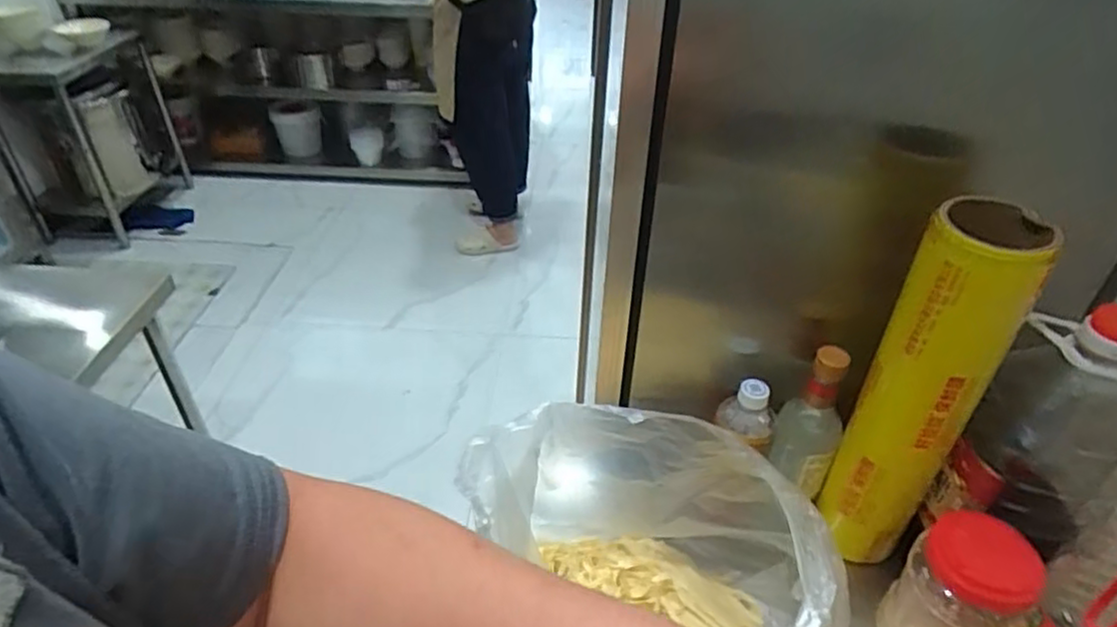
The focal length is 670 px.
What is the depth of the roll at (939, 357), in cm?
63.2
